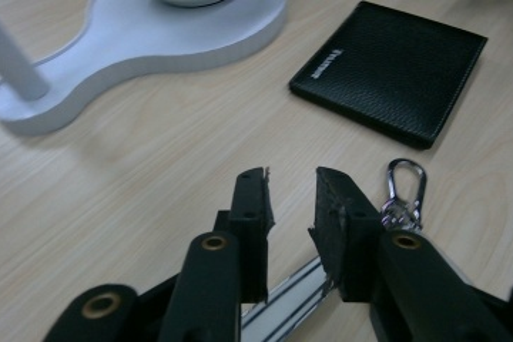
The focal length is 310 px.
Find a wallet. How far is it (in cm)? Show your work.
Location: (392, 67)
Endpoints: (329, 38), (458, 96)
Size in pixels = sqrt((458 - 329)^2 + (96 - 38)^2) = 141 px
Real size: about 10.5 cm
Distance from the camera = focal length * real size / size in pixels = 310 * 10.5 / 141 = 23.1 cm
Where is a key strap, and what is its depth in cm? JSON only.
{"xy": [285, 305], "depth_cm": 14.7}
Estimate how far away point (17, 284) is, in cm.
18.2
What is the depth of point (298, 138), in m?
0.204
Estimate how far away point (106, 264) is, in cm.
17.8
